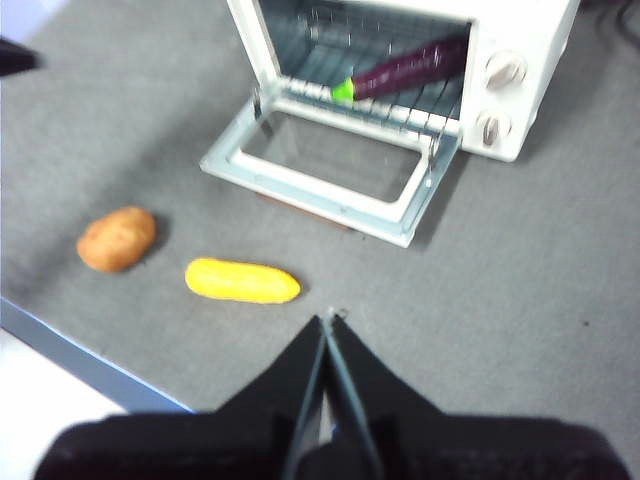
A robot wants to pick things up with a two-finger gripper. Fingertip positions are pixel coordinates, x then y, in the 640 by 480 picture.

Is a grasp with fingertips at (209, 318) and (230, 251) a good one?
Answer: Yes

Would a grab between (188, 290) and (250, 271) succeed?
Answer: No

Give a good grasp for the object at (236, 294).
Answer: [[245, 315], [249, 260]]

